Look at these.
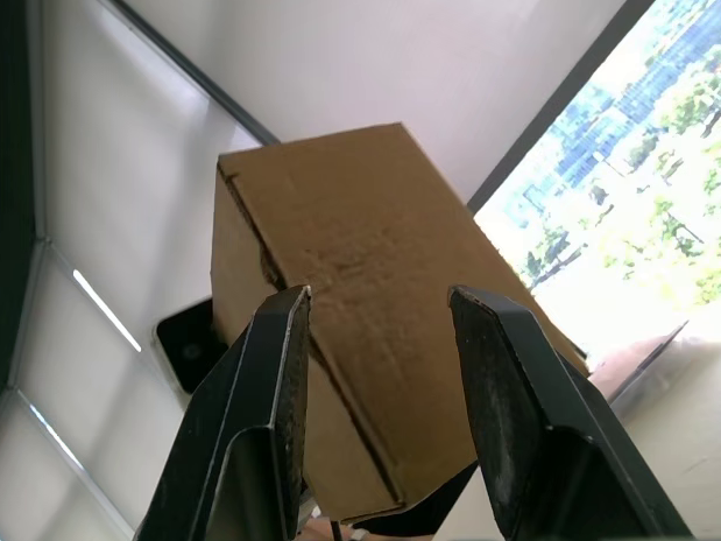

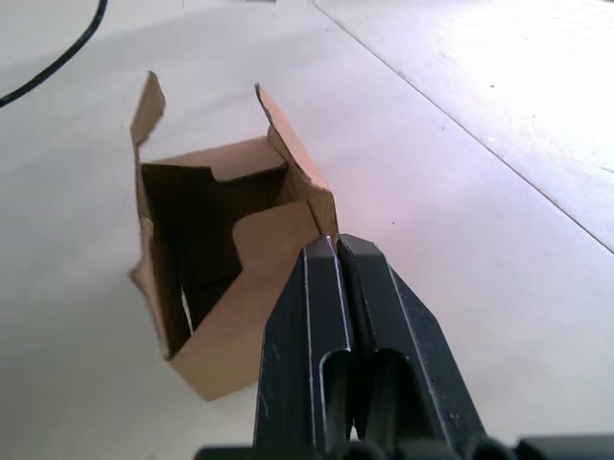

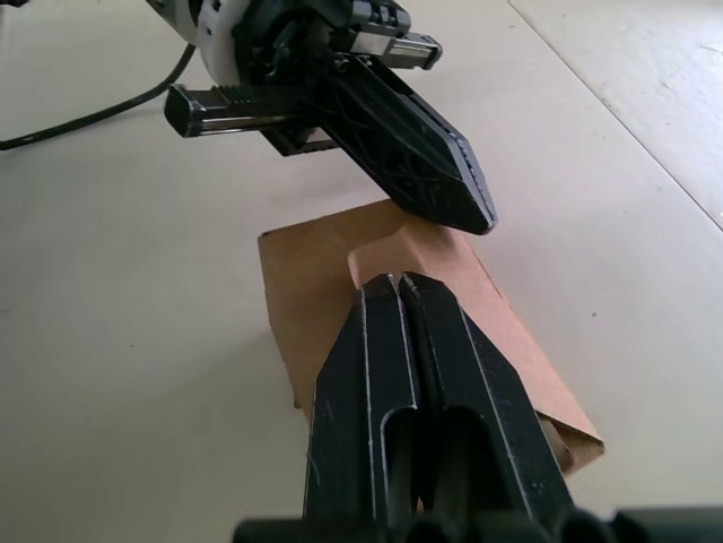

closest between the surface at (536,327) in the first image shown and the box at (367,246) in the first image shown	The surface at (536,327) in the first image shown.
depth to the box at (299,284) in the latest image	12.4 cm.
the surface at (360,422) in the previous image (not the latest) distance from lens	6.4 cm.
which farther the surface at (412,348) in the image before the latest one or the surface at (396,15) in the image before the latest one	The surface at (396,15) in the image before the latest one.
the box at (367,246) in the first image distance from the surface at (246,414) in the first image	7.6 cm.
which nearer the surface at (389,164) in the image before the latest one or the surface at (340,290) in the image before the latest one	The surface at (340,290) in the image before the latest one.
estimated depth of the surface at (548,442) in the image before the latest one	5.4 cm.
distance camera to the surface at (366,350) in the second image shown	6.2 cm.
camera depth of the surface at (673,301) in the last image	19.3 cm.
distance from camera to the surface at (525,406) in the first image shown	6.4 cm.
